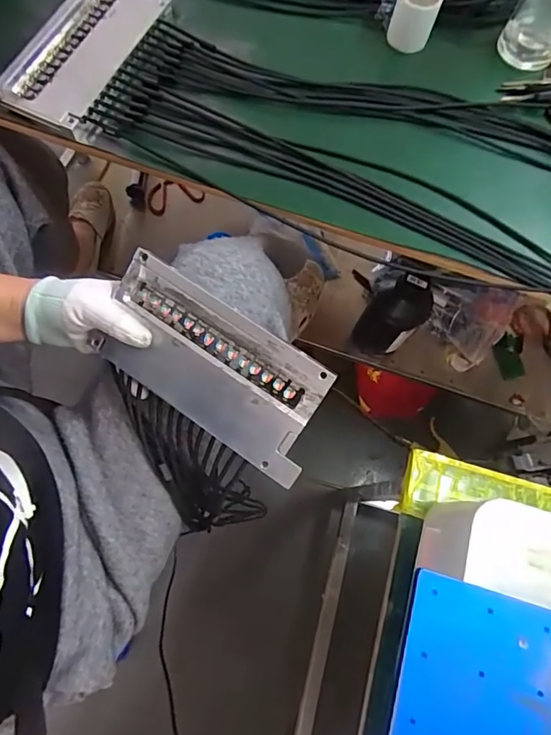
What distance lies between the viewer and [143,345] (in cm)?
39.6

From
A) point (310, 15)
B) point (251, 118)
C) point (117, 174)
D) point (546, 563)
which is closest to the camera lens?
point (546, 563)

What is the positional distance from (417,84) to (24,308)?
0.468 meters

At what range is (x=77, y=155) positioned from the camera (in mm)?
1375

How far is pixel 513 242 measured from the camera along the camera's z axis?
0.466m

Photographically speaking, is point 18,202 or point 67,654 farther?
point 18,202

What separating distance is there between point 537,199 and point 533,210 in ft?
0.038

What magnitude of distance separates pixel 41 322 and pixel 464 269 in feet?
1.320

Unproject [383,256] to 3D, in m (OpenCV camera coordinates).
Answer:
(0.209, -0.216, 0.925)

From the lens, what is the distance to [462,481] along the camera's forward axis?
59.4cm

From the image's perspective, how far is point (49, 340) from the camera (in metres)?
0.429

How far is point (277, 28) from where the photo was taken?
0.542m

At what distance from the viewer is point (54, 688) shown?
398 mm

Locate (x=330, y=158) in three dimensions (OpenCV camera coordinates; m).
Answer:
(0.057, -0.217, 0.489)

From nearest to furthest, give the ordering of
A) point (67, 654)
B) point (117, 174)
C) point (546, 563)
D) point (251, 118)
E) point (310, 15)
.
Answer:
point (67, 654) < point (546, 563) < point (251, 118) < point (310, 15) < point (117, 174)

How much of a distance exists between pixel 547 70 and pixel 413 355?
484 mm

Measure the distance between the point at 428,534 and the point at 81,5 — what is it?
0.696 meters

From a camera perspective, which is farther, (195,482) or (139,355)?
(195,482)

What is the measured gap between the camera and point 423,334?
2.995 ft

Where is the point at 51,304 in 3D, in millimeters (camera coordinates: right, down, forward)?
(-193, -55, 401)

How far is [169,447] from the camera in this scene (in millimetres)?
455

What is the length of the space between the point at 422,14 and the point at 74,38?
1.218 ft
